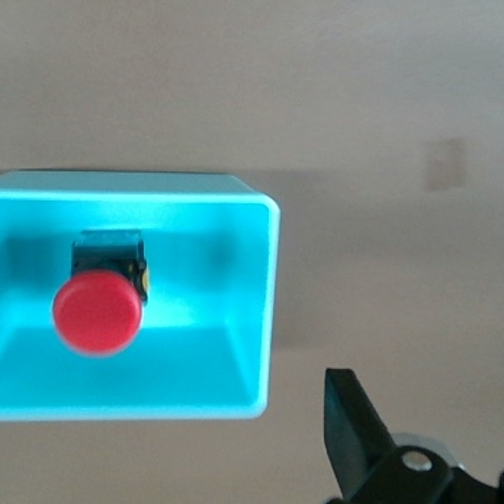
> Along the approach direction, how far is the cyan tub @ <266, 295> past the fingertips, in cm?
About 9.7 cm.
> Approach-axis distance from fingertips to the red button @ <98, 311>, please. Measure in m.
Roughly 0.083 m.
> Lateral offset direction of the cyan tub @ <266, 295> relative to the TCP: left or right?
Right, that's it.
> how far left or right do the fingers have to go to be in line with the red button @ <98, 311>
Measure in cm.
3.4 cm to the left, roughly.
